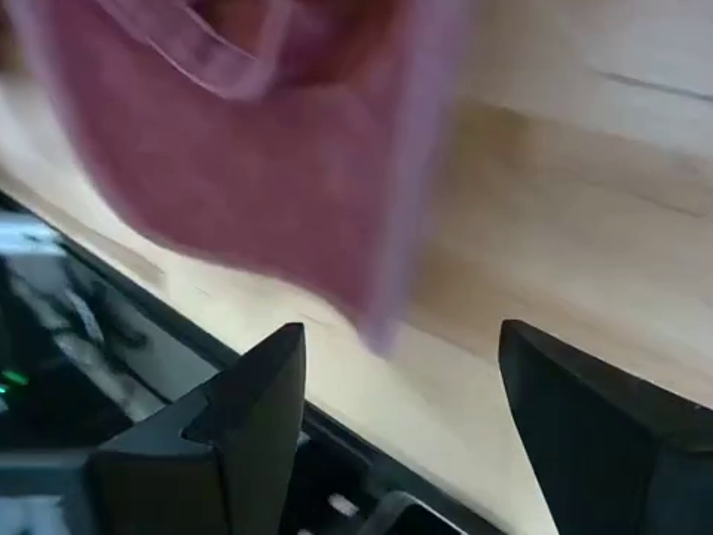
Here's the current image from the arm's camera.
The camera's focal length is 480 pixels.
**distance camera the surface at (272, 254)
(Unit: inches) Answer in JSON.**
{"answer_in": 6.8}

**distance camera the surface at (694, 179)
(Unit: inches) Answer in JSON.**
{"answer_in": 3.9}

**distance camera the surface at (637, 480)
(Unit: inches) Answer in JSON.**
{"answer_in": 2.4}

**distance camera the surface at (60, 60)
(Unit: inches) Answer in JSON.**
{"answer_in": 5.9}

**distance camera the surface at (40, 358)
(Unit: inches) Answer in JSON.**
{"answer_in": 18.2}

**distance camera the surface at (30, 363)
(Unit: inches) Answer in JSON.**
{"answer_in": 18.9}

